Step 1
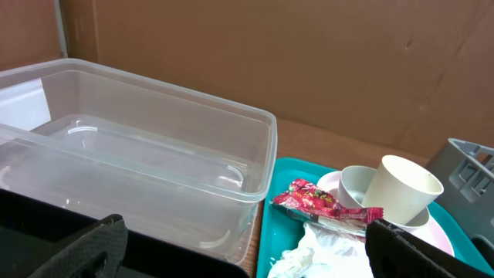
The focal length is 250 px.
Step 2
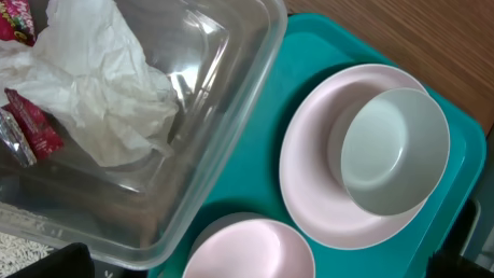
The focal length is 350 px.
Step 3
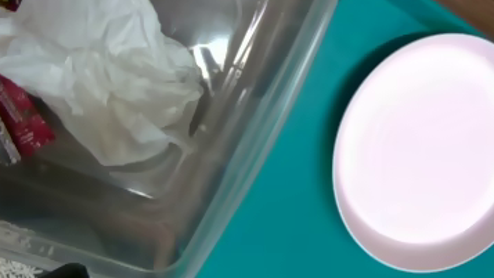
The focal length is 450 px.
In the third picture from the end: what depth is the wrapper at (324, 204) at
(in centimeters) roughly 32.2 cm
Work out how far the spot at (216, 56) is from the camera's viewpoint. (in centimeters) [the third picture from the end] roughly 57.3 cm
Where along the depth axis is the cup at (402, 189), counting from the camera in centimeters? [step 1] roughly 30.1 cm
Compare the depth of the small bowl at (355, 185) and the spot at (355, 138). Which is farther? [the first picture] the spot at (355, 138)
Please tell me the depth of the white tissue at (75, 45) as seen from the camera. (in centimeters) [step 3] roughly 25.4 cm
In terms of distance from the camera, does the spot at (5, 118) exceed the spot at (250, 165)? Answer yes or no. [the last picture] yes
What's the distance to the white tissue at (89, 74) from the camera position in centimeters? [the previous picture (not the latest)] roughly 24.8 cm
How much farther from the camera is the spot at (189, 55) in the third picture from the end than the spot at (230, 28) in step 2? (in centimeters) 28.4 cm
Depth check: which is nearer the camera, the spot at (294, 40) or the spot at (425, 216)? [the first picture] the spot at (425, 216)
